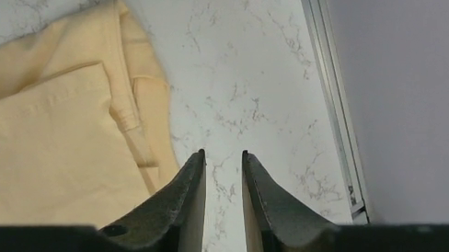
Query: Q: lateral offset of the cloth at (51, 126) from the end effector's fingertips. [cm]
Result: left 14.2
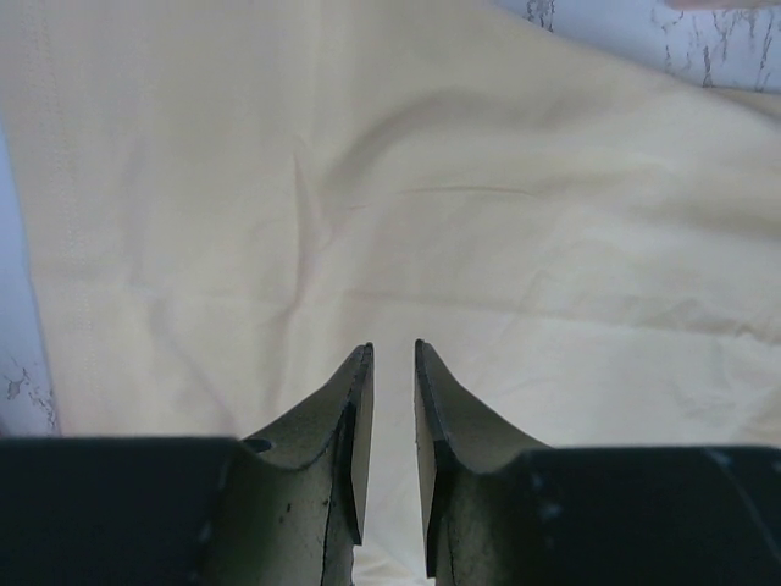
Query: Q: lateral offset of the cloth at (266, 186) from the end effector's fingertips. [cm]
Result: left 5.4
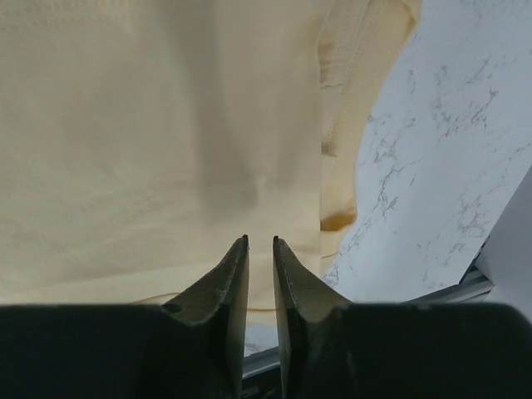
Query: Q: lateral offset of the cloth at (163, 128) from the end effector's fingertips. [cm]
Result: left 4.0
